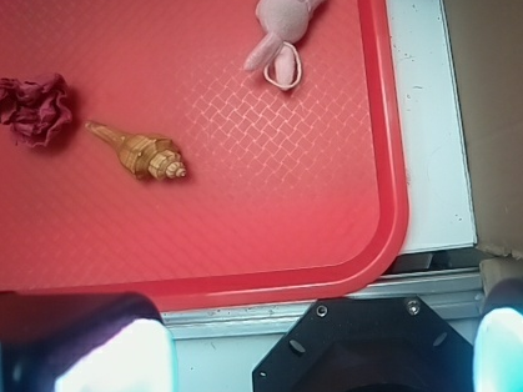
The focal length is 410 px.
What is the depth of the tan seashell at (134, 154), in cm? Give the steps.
Real span ≈ 2.7 cm
Edge pixels: (131, 172), (139, 134)
Apparent span = sqrt((139 - 131)^2 + (172 - 134)^2) = 39 px
Distance from the camera = focal length * real span / apparent span = 410 * 2.7 / 39 = 28.4 cm
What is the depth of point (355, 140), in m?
0.301
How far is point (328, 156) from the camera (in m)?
0.300
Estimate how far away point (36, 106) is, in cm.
28.9
